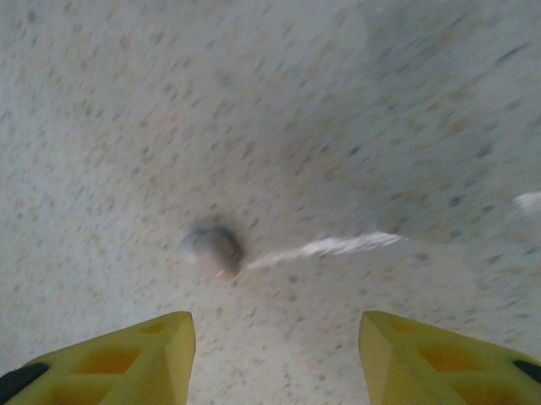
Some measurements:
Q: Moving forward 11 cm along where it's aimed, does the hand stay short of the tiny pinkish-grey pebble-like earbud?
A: no
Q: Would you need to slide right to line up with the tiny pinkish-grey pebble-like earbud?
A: no
